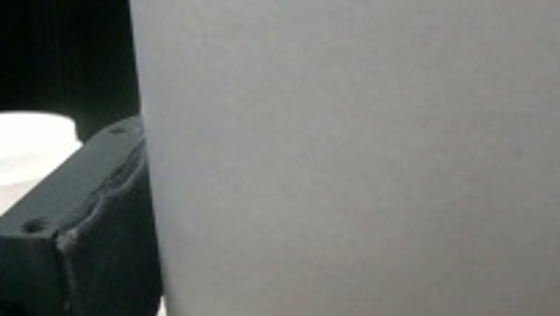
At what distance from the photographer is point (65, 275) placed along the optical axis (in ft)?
0.23

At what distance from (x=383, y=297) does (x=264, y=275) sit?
1.2 centimetres

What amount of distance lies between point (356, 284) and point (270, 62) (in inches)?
0.88

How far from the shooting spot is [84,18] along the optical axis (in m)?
1.53

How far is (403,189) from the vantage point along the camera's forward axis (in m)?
0.05

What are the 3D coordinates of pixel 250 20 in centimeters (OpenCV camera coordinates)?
(-0.2, -1.2, 5.1)

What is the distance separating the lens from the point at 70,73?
4.993ft

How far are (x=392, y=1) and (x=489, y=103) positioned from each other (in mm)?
11

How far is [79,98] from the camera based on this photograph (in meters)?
1.54

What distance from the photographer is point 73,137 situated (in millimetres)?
269

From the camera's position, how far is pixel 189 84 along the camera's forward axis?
2.32 inches

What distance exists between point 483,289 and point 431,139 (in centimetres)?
1.6

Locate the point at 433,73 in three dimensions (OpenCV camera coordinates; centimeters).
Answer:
(1.2, -0.7, 4.7)

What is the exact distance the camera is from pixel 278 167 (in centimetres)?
5.6

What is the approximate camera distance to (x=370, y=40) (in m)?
0.05

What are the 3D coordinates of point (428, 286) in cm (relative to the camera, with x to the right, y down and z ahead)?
(1.4, 1.2, 5.6)
